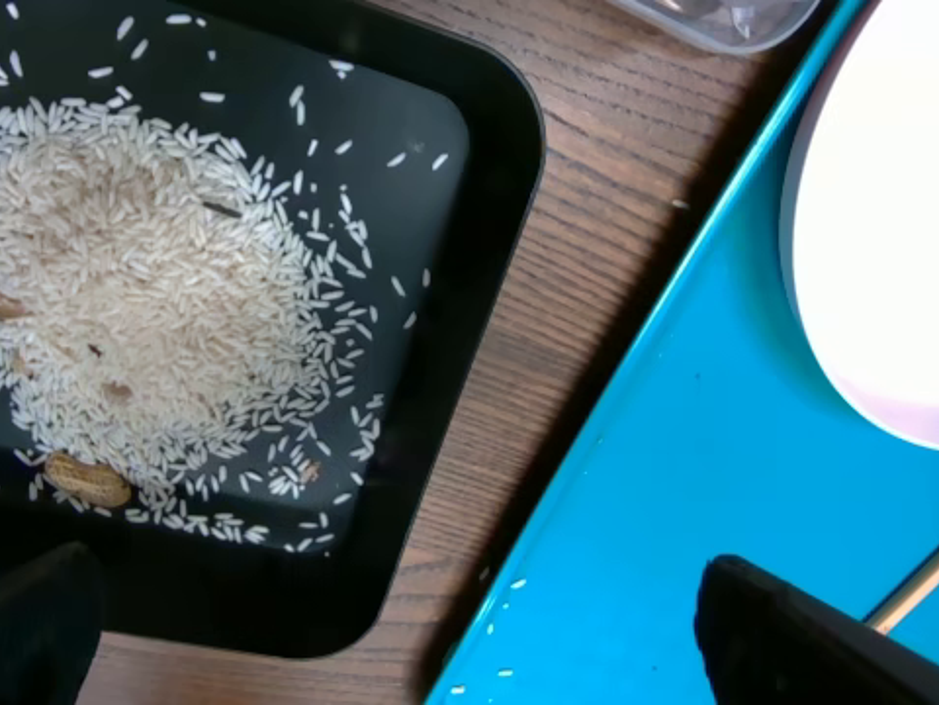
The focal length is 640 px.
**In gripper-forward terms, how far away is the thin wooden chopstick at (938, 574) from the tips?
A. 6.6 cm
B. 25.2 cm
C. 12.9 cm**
C

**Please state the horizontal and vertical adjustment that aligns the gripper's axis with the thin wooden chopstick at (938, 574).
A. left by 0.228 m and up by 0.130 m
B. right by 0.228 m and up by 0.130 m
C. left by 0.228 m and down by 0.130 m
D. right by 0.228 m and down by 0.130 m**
D

